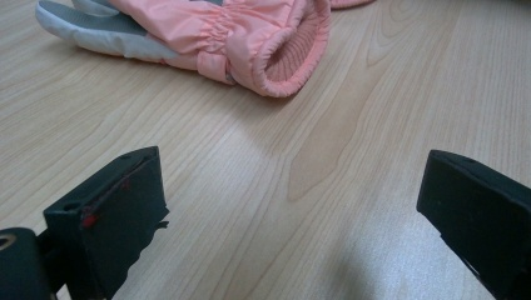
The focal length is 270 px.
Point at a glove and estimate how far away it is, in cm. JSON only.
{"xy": [251, 41], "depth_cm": 14.7}
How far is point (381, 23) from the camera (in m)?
0.241
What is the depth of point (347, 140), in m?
0.161
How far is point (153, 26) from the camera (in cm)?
17.1
